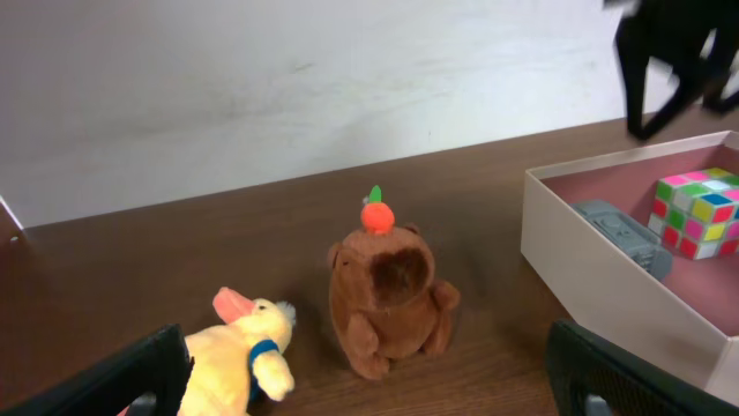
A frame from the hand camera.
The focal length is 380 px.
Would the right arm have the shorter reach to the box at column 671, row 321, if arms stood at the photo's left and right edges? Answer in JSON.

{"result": "yes"}

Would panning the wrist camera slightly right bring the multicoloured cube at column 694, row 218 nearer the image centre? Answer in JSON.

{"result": "yes"}

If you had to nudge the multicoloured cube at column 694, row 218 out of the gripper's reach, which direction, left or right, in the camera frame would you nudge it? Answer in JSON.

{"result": "right"}

